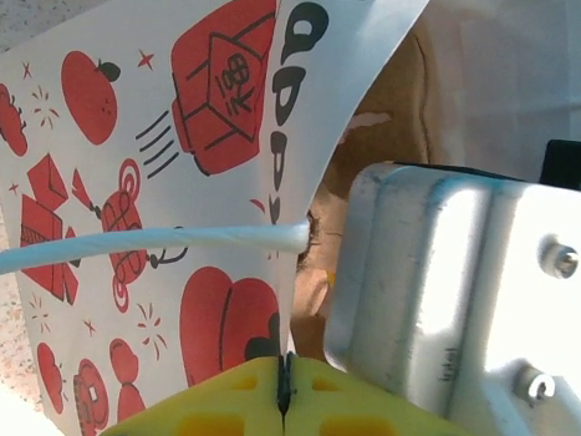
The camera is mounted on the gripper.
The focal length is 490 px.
**Under 0.06 metres from the camera, the surface at (246, 284)?
1: Yes 2: No**
2: No

**Estimate how far the surface at (139, 42) lies from the surface at (224, 427) in the physical scene.
1: 0.196 metres 2: 0.115 metres 3: 0.335 metres**
2: 0.115 metres

**Depth of the surface at (139, 42) from the viewer?
1: 0.032 metres 2: 0.087 metres 3: 0.142 metres 4: 0.053 metres**
3: 0.142 metres

**Of the surface at (5, 318) and the surface at (224, 427), which has the smaller depth?
1: the surface at (224, 427) 2: the surface at (5, 318)**
1: the surface at (224, 427)

**Tell me the distance from the viewpoint to the surface at (442, 49).
1: 0.275 metres 2: 0.186 metres**
2: 0.186 metres

**Quick one: depth of the surface at (243, 258)?
1: 0.251 metres 2: 0.116 metres 3: 0.054 metres 4: 0.542 metres**
2: 0.116 metres

**Can you tell how far the surface at (343, 304) is from the camera?
1: 0.160 metres 2: 0.562 metres 3: 0.300 metres 4: 0.085 metres**
4: 0.085 metres

